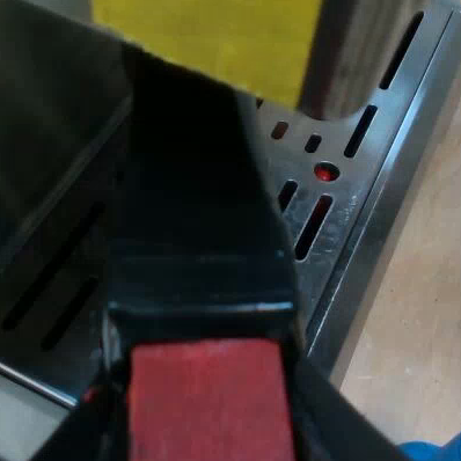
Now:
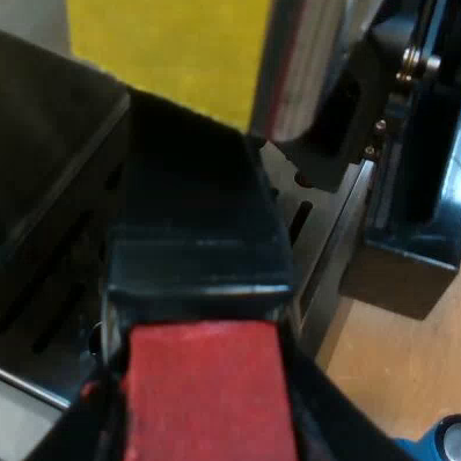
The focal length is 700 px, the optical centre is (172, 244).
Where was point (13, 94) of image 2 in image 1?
[23, 80]
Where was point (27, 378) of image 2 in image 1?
[36, 376]
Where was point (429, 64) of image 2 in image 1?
moved
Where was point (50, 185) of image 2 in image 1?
[60, 176]
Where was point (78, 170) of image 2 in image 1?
[89, 161]
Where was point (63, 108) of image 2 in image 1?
[74, 96]
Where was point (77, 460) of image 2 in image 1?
on the gripper
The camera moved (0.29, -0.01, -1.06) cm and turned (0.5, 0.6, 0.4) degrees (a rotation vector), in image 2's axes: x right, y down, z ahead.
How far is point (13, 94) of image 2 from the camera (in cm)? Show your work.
Match in image 1: (23, 80)
Lens distortion: small
With the camera's turn undone = (23, 80) rotated by (-0.5, -0.6, -0.4) degrees = (15, 87)
Disparity in y = 87 - 94 = -7 px, too small to triangulate
Estimated depth: about 24.1 cm
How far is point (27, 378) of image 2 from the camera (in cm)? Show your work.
Match in image 1: (36, 376)
Lens distortion: small
With the camera's turn undone = (36, 376) rotated by (-0.5, -0.6, -0.4) degrees = (29, 384)
Disparity in y = 384 - 378 = 6 px, too small to triangulate
Estimated depth: about 24.4 cm
